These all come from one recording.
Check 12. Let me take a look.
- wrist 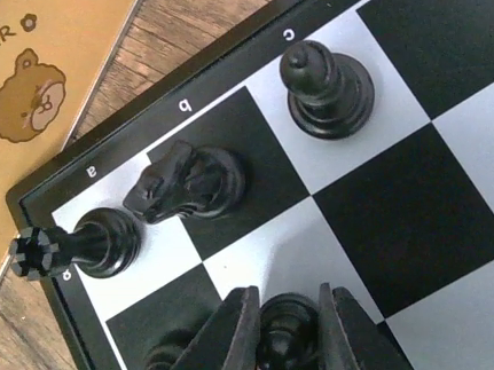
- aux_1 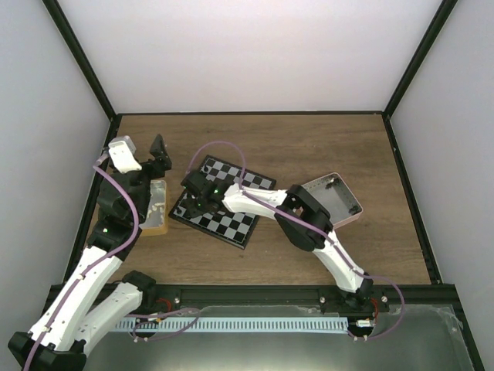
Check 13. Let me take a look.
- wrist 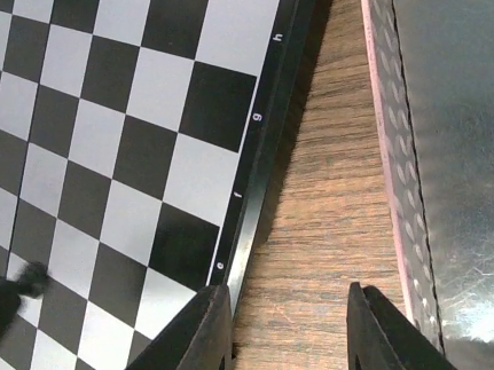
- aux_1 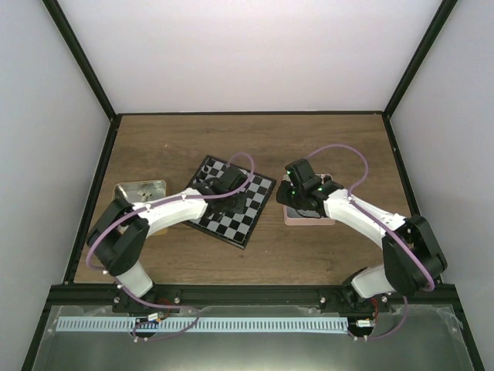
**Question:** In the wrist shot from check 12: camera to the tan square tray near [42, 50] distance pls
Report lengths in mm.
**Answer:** 119 millimeters

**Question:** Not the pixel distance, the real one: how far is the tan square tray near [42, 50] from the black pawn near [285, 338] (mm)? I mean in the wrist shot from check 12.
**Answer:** 94 millimeters

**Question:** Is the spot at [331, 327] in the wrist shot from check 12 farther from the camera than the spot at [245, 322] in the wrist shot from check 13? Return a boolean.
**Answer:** false

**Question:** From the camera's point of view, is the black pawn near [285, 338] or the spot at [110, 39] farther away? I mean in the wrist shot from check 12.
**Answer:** the spot at [110, 39]

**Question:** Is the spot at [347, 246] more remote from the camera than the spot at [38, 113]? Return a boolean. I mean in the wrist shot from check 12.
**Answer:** false

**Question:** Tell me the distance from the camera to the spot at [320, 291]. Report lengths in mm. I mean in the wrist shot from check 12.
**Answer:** 98 millimeters

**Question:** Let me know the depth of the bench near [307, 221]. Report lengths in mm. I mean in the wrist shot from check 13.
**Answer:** 186 millimeters

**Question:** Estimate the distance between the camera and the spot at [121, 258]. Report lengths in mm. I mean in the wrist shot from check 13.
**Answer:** 217 millimeters

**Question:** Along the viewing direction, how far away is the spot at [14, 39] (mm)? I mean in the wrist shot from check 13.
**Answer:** 247 millimeters

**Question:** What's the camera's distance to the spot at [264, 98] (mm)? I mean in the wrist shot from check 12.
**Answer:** 108 millimeters

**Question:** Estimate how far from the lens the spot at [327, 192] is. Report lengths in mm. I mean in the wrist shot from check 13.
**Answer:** 181 millimeters

